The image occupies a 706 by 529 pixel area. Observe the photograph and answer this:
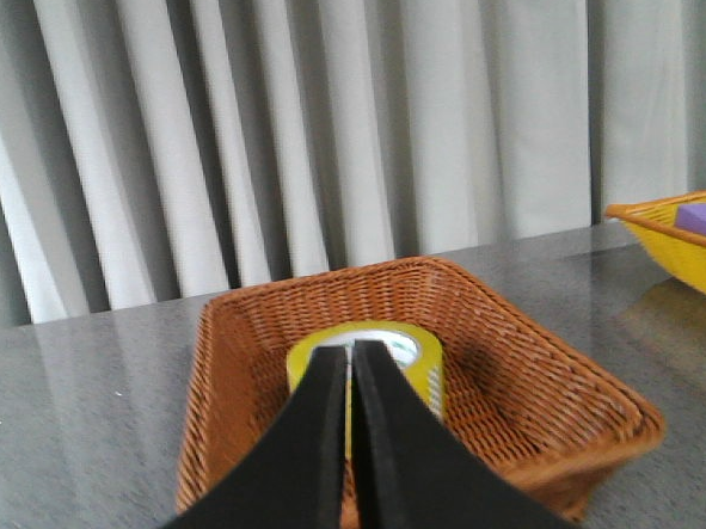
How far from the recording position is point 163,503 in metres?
0.393

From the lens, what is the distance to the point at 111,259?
0.749 m

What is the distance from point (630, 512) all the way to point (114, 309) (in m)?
0.640

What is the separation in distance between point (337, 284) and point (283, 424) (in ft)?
1.605

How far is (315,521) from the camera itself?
0.204 feet

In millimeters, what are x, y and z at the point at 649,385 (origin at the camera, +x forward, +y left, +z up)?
(445, -222, -90)

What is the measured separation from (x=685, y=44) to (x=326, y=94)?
470mm

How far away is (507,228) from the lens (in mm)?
860

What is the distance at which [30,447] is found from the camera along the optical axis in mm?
480

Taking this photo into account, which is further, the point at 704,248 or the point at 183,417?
the point at 704,248

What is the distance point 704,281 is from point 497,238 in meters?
0.332

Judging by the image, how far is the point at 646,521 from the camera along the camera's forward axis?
1.071 feet

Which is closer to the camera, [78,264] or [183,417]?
[183,417]

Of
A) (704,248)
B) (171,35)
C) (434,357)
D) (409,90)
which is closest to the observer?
(434,357)

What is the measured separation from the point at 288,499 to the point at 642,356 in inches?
19.18

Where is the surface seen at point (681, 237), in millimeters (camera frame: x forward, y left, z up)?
(553, -310, 26)

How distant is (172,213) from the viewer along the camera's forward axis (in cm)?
75.4

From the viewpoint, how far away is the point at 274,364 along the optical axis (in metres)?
0.530

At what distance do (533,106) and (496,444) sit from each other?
53.7cm

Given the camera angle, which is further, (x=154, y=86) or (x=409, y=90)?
(x=409, y=90)

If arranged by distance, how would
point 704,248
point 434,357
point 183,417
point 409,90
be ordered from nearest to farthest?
1. point 434,357
2. point 183,417
3. point 704,248
4. point 409,90

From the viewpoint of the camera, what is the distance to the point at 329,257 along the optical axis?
83.0cm

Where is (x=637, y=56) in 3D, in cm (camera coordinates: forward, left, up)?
(77.1, -37.9, 27.7)
